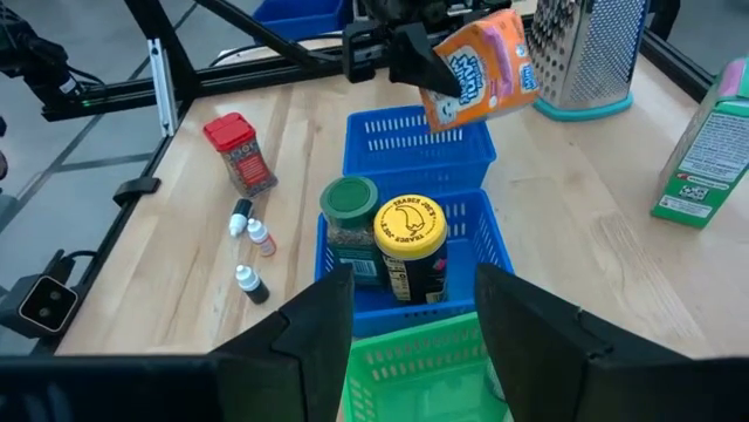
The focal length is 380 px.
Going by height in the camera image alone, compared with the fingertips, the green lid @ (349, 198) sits higher.
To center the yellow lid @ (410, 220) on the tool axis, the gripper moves 0.4 inches right and 1.5 inches down.
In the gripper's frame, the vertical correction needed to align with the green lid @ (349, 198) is 1.2 inches down.
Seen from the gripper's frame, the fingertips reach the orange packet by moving 2.8 inches right, 2.7 inches up and 8.4 inches forward.
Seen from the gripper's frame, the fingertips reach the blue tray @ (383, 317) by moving 0.3 inches left, 4.3 inches down and 5.3 inches forward.
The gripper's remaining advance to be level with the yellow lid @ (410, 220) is 5.7 inches.
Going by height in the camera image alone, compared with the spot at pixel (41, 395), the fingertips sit higher.
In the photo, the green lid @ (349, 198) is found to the left of the gripper.
